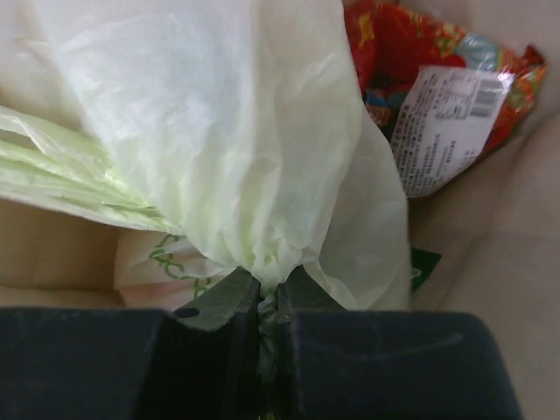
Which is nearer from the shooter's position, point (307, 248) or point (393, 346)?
point (393, 346)

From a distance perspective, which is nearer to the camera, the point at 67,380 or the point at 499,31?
the point at 67,380

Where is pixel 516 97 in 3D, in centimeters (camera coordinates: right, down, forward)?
(13.1, -6.3, 19.3)

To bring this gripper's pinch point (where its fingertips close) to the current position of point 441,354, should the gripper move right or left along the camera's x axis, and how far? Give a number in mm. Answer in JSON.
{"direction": "right", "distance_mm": 19}

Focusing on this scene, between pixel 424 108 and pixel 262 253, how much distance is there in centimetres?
17.1

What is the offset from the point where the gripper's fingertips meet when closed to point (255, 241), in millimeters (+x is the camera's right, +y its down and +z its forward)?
(-5, -8, -37)

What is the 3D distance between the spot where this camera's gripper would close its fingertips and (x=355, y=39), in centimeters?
15.1

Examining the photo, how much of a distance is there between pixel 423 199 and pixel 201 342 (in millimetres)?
251

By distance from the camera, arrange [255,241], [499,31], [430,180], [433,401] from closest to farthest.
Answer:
1. [433,401]
2. [255,241]
3. [499,31]
4. [430,180]

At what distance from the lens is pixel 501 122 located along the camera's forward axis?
20.4cm

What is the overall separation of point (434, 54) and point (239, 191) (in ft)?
0.565

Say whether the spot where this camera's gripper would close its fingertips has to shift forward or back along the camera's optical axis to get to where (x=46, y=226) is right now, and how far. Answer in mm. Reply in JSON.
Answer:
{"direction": "forward", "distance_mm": 59}

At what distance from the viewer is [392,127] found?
0.813 ft

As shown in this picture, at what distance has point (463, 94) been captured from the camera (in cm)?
20.8

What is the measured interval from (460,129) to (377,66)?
7.1 cm

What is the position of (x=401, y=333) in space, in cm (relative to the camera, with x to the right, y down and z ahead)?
(1.1, 1.2, 3.2)

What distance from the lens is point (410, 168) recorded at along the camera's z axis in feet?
0.797

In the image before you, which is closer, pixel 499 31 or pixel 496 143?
pixel 499 31

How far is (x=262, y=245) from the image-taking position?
109 mm

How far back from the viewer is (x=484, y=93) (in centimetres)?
20.1

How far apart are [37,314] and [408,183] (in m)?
0.247

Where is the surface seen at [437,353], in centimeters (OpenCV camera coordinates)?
(1.4, 1.3, 3.1)

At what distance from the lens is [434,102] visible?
0.219 meters

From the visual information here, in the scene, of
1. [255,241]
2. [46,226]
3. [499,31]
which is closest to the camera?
[255,241]

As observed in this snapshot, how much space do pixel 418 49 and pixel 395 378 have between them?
233 millimetres

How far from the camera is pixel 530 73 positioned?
18.3 cm

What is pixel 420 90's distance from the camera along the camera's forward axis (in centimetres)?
22.6
